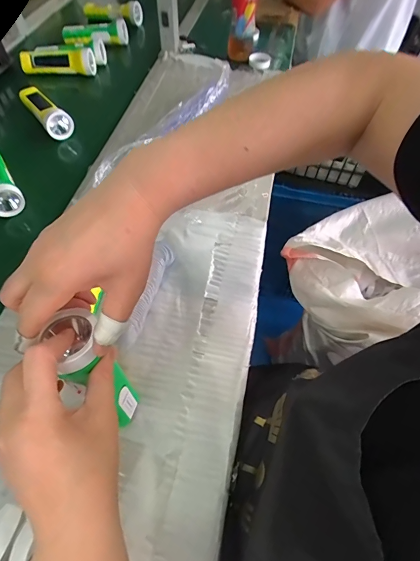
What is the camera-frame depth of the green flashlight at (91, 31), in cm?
86.2
